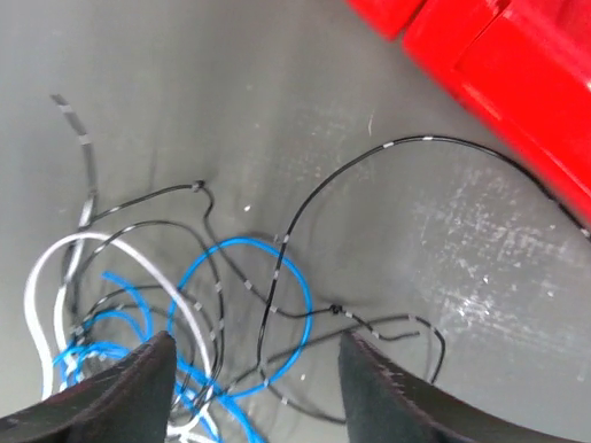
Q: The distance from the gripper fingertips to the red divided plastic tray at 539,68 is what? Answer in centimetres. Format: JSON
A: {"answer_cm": 10.7}
